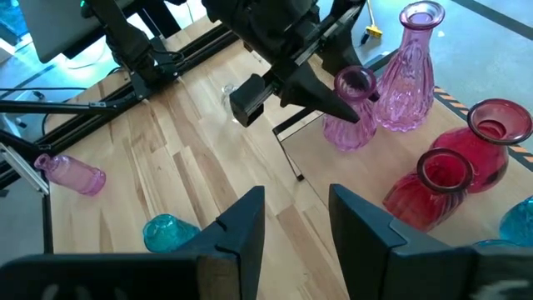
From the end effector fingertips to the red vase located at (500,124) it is 21 centimetres.
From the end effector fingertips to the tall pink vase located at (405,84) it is 24 centimetres.
